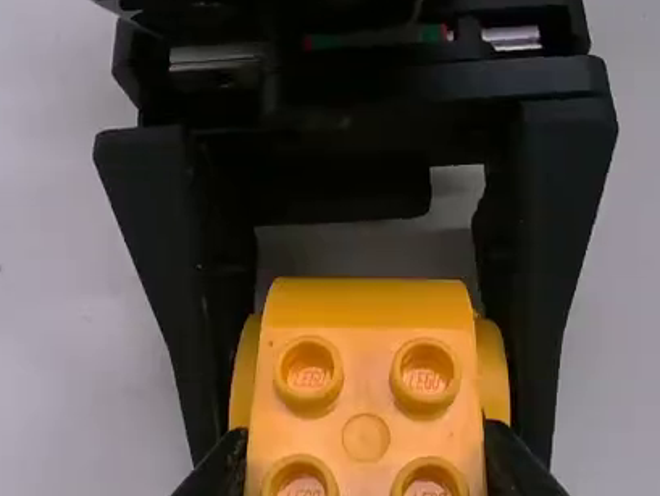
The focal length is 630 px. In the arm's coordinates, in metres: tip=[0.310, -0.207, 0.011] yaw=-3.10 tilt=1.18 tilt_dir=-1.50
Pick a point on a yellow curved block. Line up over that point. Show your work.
Yellow curved block: at (367, 382)
Spot straight below the gripper: (367, 459)
Error right in the picture ≈ 0.000 m
Error up in the picture ≈ 0.007 m
Picture right, in the arm's axes = (cos(yaw), sin(yaw)) = (cos(-3.10), sin(-3.10)) = (-0.999, -0.042)
Picture up, in the arm's axes = (-sin(yaw), cos(yaw)) = (0.042, -0.999)
Move = error right * picture right + error up * picture up = 0.000 * (-0.999, -0.042) + 0.007 * (0.042, -0.999) = (0.000, -0.007) m
Goal = tip + move = (0.310, -0.207) + (0.000, -0.007) = (0.310, -0.214) m
Length of the move = sqrt(0.000^2 + (-0.007)^2) = 0.007 m
Lined up before moving (within 0.02 m)? 0.007 < 0.02, so yes
